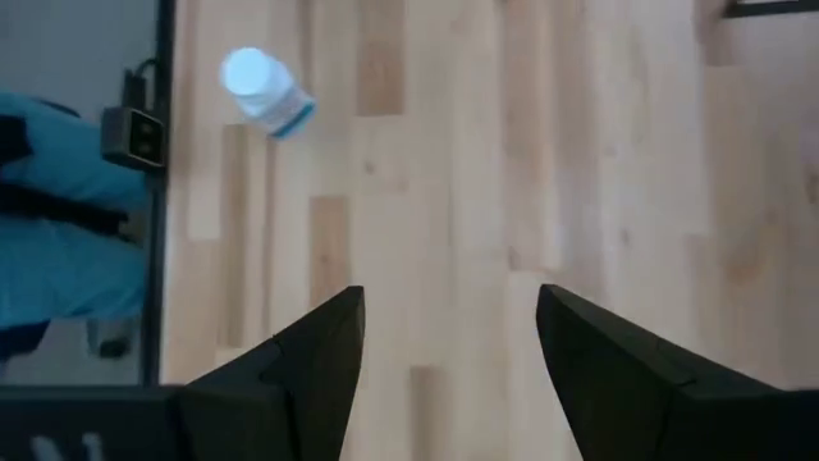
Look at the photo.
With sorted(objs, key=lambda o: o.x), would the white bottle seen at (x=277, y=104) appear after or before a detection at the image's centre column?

before

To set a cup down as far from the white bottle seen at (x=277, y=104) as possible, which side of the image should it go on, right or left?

right

